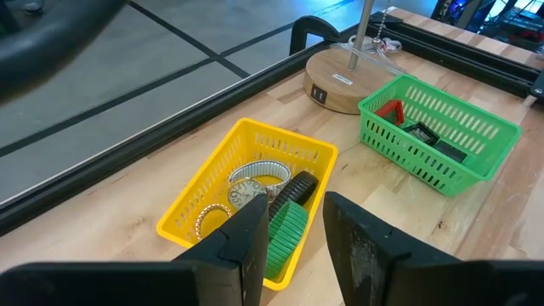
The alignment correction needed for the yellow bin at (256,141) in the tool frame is 3.1 cm left and 3.7 cm down.
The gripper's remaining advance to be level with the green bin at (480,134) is 22.9 cm.
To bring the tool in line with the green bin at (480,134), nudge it right.
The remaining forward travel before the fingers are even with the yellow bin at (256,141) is 20.4 cm.
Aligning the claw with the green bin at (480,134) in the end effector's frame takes 24.4 cm right and 3.5 cm down.
